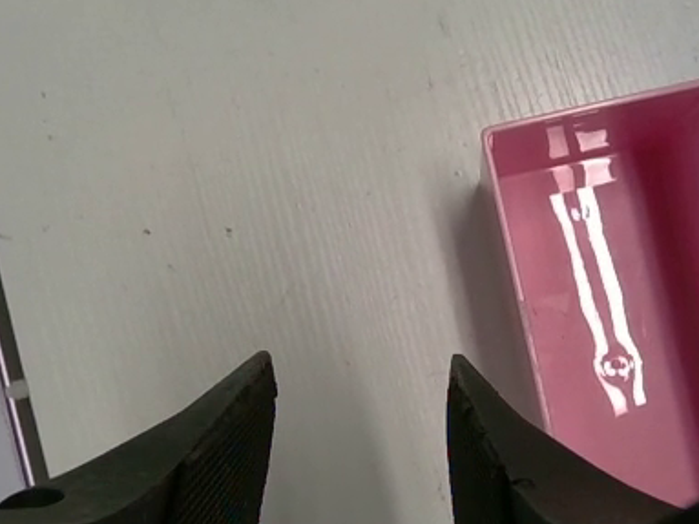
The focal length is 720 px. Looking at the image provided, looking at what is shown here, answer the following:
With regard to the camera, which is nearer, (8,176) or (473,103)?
(473,103)

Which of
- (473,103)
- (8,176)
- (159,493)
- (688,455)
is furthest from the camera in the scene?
(8,176)

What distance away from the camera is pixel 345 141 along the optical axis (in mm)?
293

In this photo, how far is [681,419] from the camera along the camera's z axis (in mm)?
259

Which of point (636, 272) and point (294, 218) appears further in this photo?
point (294, 218)

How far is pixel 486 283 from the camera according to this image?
27.8 centimetres

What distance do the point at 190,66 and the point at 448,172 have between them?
11.7 cm

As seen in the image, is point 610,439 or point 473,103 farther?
point 473,103

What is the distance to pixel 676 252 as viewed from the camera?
0.262 m

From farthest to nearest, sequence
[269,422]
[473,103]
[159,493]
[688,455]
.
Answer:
[473,103], [688,455], [269,422], [159,493]

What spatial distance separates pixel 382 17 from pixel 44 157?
0.155 metres

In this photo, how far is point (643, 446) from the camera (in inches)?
10.26

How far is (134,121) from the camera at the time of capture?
30.8 cm

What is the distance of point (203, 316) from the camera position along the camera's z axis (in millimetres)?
295

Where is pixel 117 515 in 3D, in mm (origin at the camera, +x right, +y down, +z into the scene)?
(-22, 25, 69)

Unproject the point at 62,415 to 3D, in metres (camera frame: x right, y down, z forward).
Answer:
(-0.119, 0.064, 0.300)

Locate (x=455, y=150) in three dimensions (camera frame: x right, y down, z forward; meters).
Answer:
(0.042, -0.044, 0.285)

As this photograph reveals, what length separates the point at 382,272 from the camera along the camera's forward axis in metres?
0.285

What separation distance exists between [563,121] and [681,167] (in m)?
0.058

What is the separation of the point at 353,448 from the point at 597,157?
5.81 inches

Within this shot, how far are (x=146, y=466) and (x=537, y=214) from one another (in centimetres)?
21.5

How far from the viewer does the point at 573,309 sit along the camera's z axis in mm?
269

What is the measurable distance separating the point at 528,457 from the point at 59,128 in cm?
27.9
